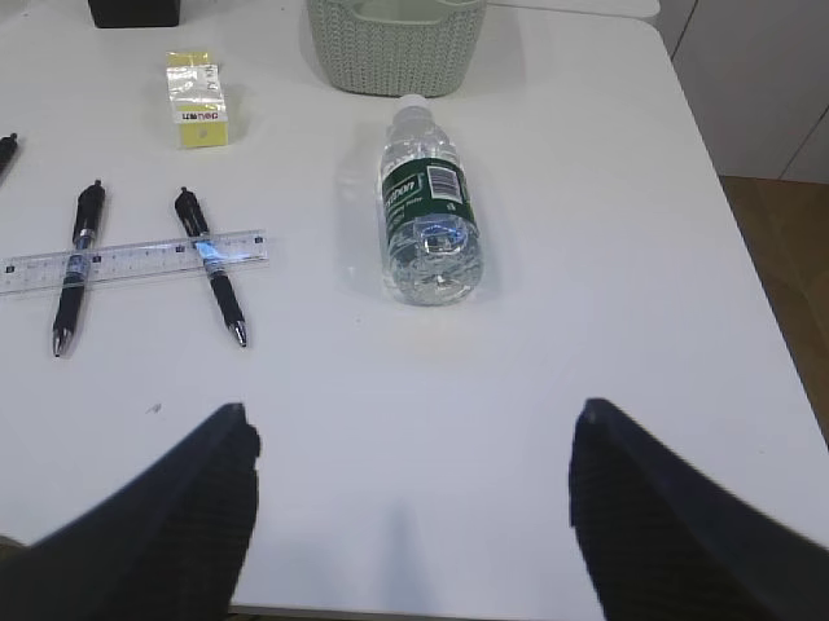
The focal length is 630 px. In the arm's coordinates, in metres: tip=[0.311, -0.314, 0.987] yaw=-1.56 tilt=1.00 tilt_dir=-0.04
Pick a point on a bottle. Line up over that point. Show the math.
Bottle: at (428, 208)
Where the gripper would land: (364, 588)
Gap right in the picture ≈ 0.031 m
Gap up in the picture ≈ 0.208 m
Picture right, in the arm's axes = (cos(yaw), sin(yaw)) = (cos(-1.56), sin(-1.56)) = (0.011, -1.000)
Picture up, in the arm's axes = (-sin(yaw), cos(yaw)) = (1.000, 0.011)
Move = gap right * picture right + gap up * picture up = 0.031 * (0.011, -1.000) + 0.208 * (1.000, 0.011) = (0.208, -0.029) m
Target = tip + move = (0.311, -0.314) + (0.208, -0.029) = (0.519, -0.343) m
Distance to move = sqrt(0.208^2 + (-0.029)^2) = 0.210 m
Lined up before moving (within 0.02 m)? 0.210 >= 0.02, so no
